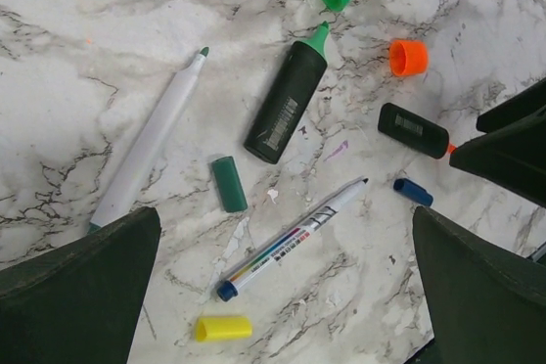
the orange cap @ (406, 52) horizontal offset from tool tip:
Right: 8.6 cm.
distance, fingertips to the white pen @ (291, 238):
11.7 cm.
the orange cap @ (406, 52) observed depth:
32.2 cm.
